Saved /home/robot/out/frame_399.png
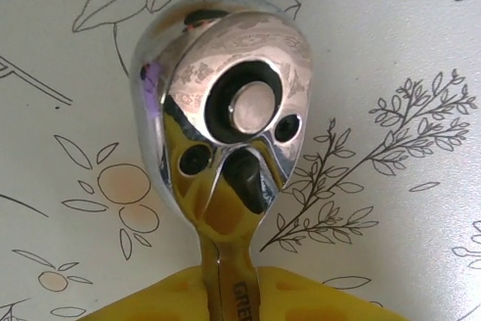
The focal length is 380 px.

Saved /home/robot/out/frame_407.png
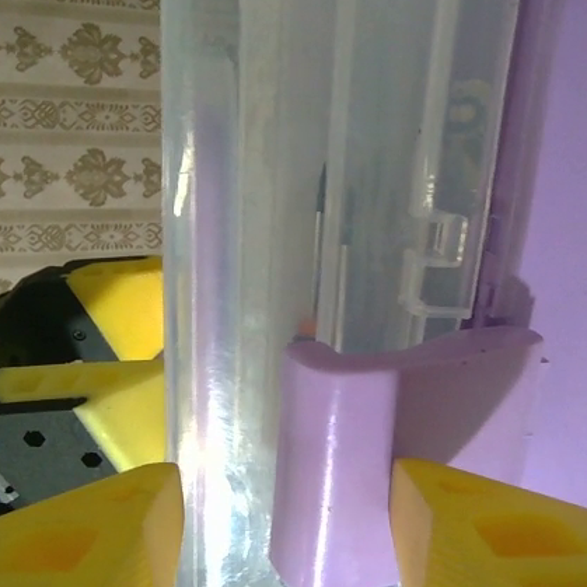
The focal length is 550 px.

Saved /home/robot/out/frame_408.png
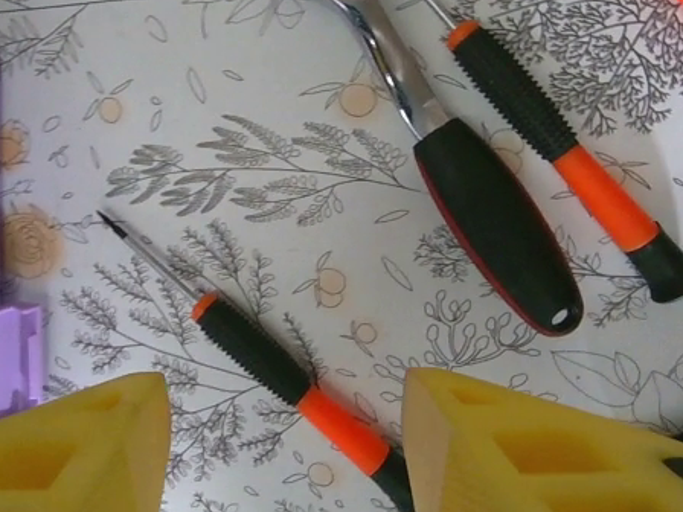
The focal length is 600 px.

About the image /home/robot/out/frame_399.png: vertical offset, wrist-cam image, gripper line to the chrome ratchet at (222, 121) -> Around 4.9 cm up, I think.
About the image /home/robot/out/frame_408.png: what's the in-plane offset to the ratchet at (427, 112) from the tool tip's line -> About 4.3 cm right and 1.3 cm up.
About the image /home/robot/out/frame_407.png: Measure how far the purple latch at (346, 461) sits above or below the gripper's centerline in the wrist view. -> Approximately 0.6 cm up.
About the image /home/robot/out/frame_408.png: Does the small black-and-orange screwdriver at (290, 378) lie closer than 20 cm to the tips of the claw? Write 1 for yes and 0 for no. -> 1
